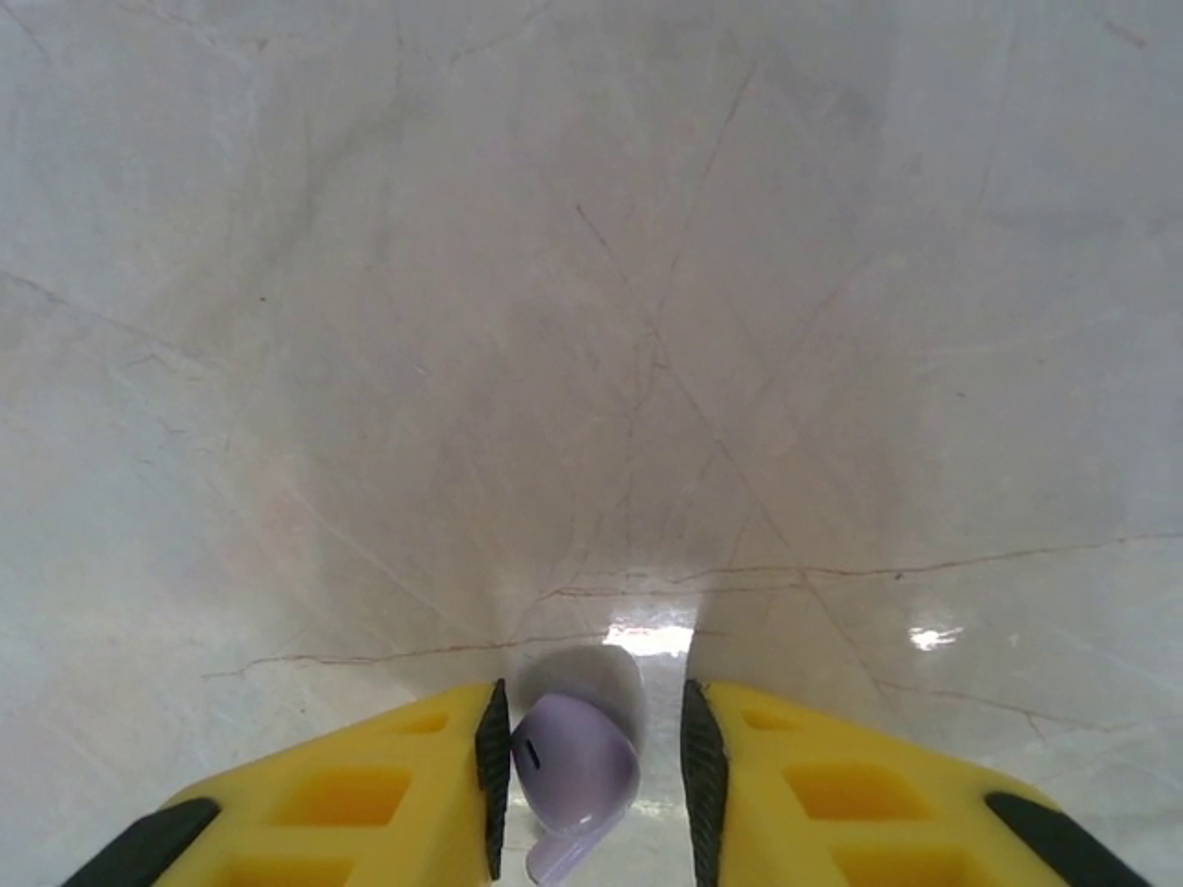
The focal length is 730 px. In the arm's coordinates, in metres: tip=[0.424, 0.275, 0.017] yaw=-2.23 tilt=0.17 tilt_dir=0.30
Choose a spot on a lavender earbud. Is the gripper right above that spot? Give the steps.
Lavender earbud: pixel (577, 758)
Where the gripper would land: (594, 719)
Error right in the image ≈ -0.001 m
Error up in the image ≈ -0.002 m
Image right, in the arm's axes = (cos(yaw), sin(yaw)) = (cos(-2.23), sin(-2.23)) = (-0.612, -0.790)
Image up, in the arm's axes = (-sin(yaw), cos(yaw)) = (0.790, -0.612)
Move = error right · image right + error up · image up = -0.001 · (-0.612, -0.790) + (-0.002) · (0.790, -0.612) = (-0.001, 0.002) m
Goal = tip + move = (0.424, 0.275) + (-0.001, 0.002) = (0.423, 0.277) m
Length of the move = √((-0.001)² + 0.002²) = 0.002 m
Lined up (within 0.02 m)? 0.002 < 0.02, so yes
